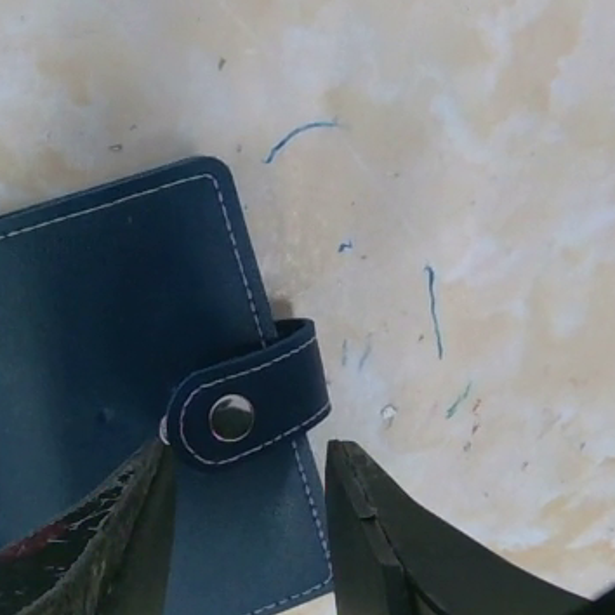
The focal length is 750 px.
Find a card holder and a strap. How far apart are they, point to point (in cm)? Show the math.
Card holder: at (80, 334), depth: about 15.4 cm
Strap: at (249, 403), depth: about 16.0 cm
Offset in the image plane: about 3.7 cm
Depth offset = 16.0 - 15.4 = 0.6 cm
Total distance = sqrt(offset in the image plane^2 + depth offset^2) = sqrt(3.7^2 + 0.6^2) = 3.7 cm
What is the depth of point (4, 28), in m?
0.149
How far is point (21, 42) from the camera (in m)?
0.151
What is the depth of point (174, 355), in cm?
15.9
